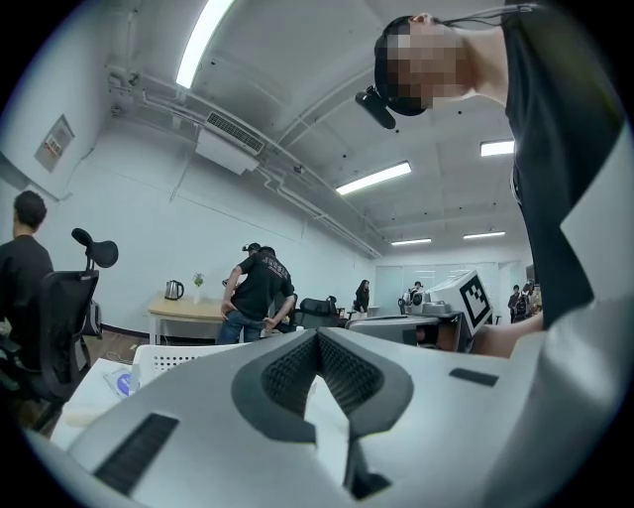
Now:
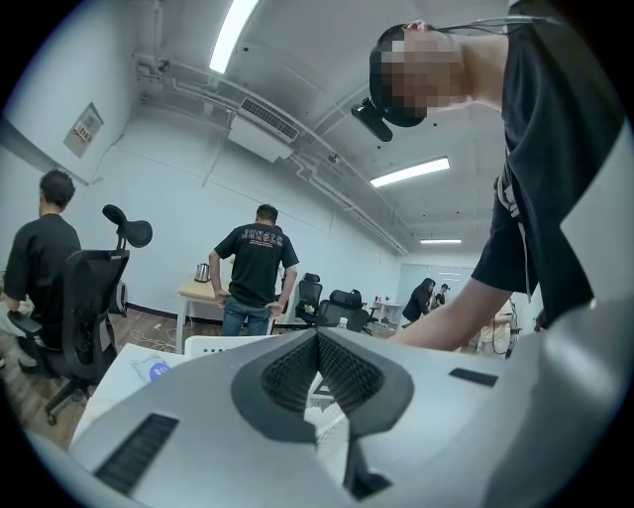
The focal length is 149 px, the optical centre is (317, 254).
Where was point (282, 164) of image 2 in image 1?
[250, 176]
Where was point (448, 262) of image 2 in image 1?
[420, 261]
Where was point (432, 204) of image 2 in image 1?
[399, 208]
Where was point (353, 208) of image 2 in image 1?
[322, 216]
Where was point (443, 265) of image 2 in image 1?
[416, 264]
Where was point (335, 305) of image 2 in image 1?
[306, 313]
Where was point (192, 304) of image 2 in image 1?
[165, 322]
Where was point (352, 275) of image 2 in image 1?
[326, 281]
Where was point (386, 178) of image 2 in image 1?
[352, 185]
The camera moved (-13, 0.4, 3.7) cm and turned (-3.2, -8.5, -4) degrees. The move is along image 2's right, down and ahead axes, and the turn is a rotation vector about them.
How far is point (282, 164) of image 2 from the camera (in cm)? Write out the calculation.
In image 1: (250, 176)
Lens distortion: too large to triangulate
Depth: about 270.8 cm
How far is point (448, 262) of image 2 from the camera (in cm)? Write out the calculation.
In image 1: (420, 261)
Lens distortion: too large to triangulate
Depth: about 430.8 cm
